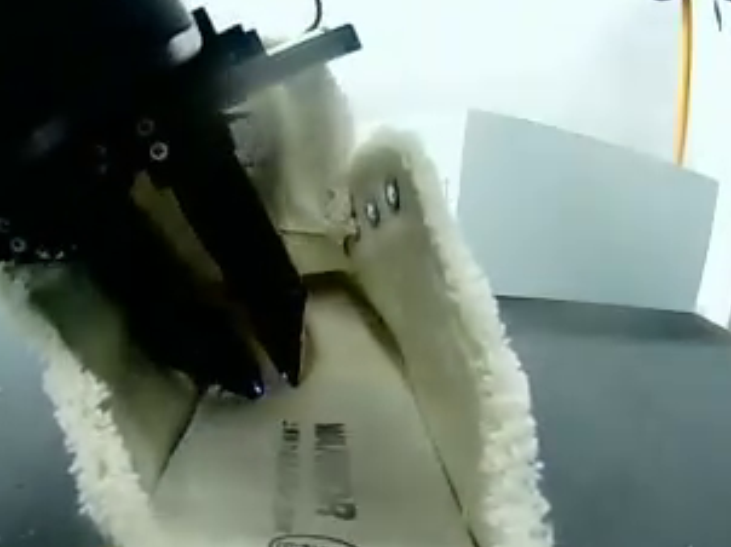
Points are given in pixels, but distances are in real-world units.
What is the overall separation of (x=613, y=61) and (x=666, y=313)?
1431mm

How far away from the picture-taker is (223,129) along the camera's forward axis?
0.121 meters

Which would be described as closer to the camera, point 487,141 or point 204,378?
point 204,378

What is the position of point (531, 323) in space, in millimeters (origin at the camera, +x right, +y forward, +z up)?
(116, 342, -31)

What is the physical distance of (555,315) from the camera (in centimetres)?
36.7

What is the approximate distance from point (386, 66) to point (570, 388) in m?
1.440

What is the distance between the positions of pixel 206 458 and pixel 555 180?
345 mm

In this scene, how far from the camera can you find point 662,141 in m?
1.554

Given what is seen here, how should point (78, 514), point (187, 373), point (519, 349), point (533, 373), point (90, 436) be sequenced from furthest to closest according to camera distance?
point (519, 349)
point (533, 373)
point (187, 373)
point (78, 514)
point (90, 436)

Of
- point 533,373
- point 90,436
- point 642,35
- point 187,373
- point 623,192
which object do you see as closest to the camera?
point 90,436

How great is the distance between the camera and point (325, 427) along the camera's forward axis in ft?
0.462

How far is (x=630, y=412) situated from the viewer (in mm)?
219

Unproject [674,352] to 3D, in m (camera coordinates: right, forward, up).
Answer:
(0.226, 0.321, -0.046)

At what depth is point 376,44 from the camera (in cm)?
147.8

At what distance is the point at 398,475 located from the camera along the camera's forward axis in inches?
4.71

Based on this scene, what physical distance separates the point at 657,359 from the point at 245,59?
30.9cm

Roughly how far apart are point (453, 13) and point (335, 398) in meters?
1.602

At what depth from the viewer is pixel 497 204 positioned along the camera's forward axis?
0.378 m

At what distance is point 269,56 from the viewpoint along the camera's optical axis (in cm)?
12.2

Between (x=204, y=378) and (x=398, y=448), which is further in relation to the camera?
(x=204, y=378)

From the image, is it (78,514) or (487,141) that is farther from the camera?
(487,141)

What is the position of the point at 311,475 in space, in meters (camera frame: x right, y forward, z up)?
(-0.013, 0.119, -0.050)

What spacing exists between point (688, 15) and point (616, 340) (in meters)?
1.360
